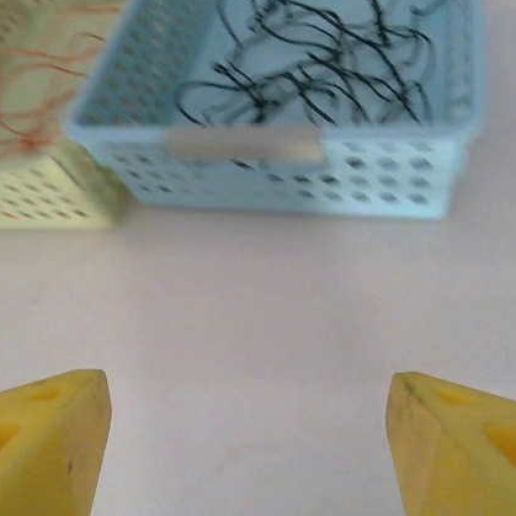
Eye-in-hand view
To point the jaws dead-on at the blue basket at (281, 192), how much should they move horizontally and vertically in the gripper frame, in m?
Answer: right: 0.019 and down: 0.034
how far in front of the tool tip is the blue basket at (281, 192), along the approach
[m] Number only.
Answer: 0.179
